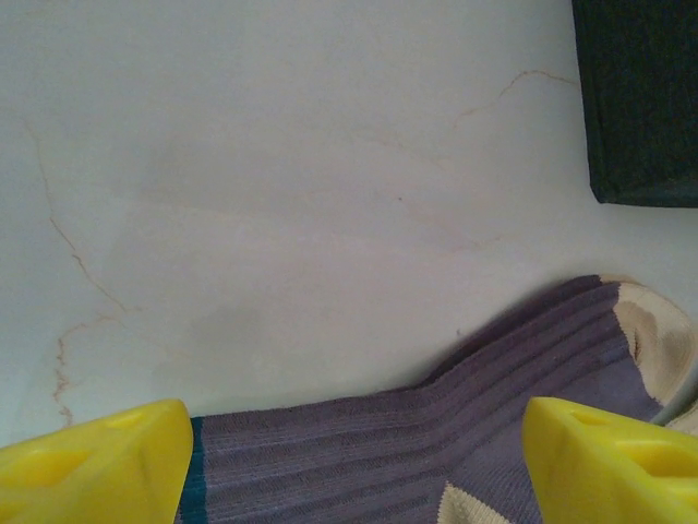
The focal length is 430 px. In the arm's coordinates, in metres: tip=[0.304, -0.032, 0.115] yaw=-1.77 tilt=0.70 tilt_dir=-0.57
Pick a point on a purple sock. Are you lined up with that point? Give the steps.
Purple sock: at (361, 437)
Going straight down, the gripper lands at: (289, 385)
Error right in the picture ≈ 0.030 m
Error up in the picture ≈ -0.022 m
Picture right, in the arm's axes = (cos(yaw), sin(yaw)) = (cos(-1.77), sin(-1.77)) = (-0.198, -0.980)
Picture up, in the arm's axes = (-sin(yaw), cos(yaw)) = (0.980, -0.198)
Move = error right · picture right + error up · picture up = 0.030 · (-0.198, -0.980) + (-0.022) · (0.980, -0.198) = (-0.028, -0.025) m
Goal = tip + move = (0.304, -0.032) + (-0.028, -0.025) = (0.276, -0.057) m
Distance to move = √((-0.028)² + (-0.025)²) = 0.038 m
Lined up (within 0.02 m)? 0.038 ≥ 0.02, so no
